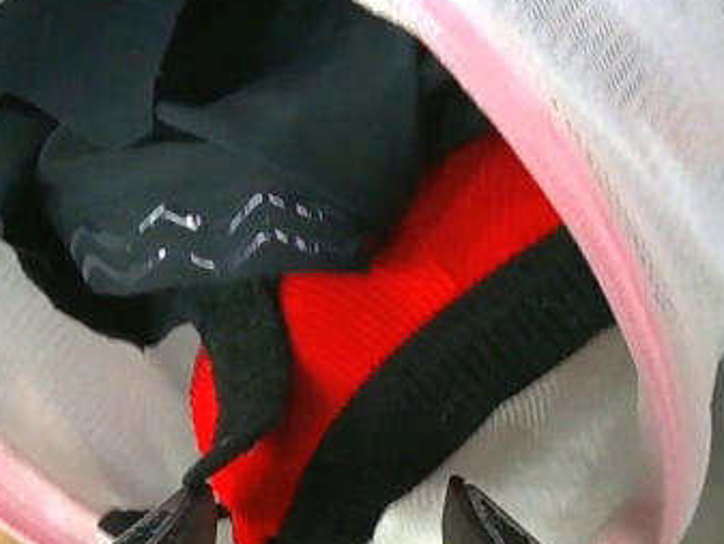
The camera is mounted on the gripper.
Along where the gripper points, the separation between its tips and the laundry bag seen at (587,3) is 0.020 m.
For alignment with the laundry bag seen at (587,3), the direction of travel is right.
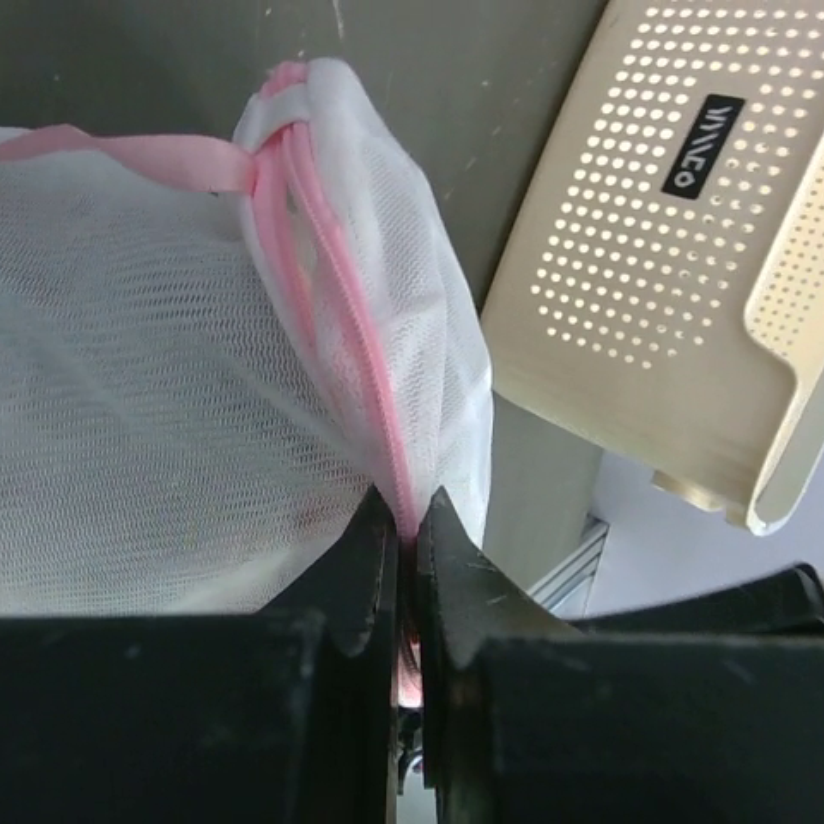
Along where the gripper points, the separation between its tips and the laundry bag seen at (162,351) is 0.022 m.
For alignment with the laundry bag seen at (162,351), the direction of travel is left.
